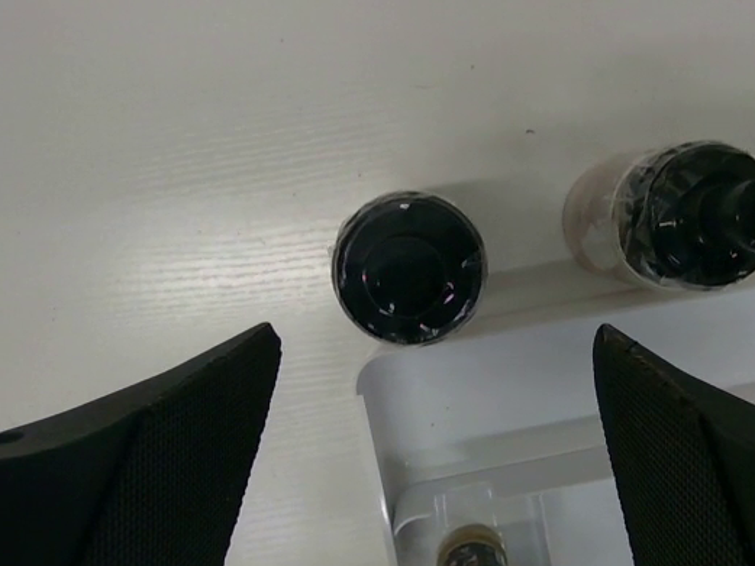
Input: The short dark bottle at 407,256 — how far ahead of the fingertips along the approach axis? (in inches) Leave out the unit.
Output: 1.4
